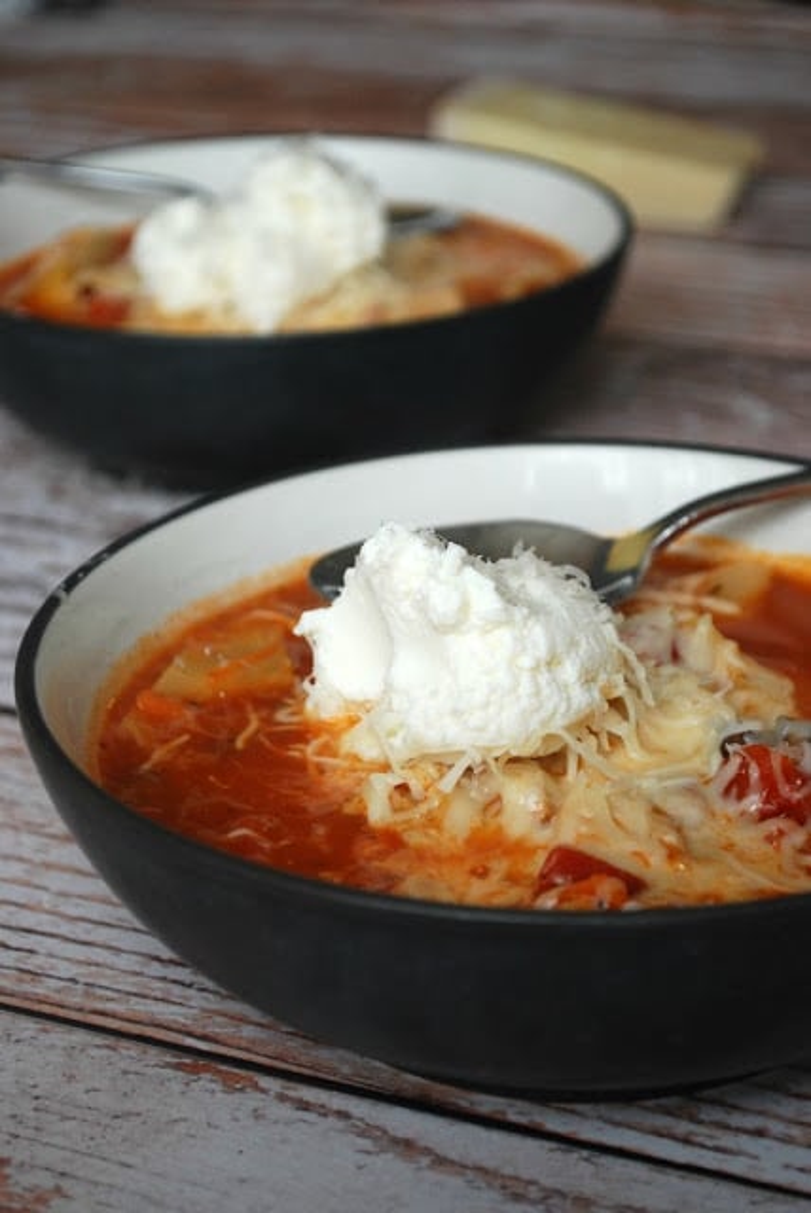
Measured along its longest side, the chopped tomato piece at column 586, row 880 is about 2 centimeters.
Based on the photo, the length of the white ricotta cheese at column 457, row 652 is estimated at 6 centimeters.
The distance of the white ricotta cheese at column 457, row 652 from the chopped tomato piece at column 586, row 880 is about 5 centimeters.
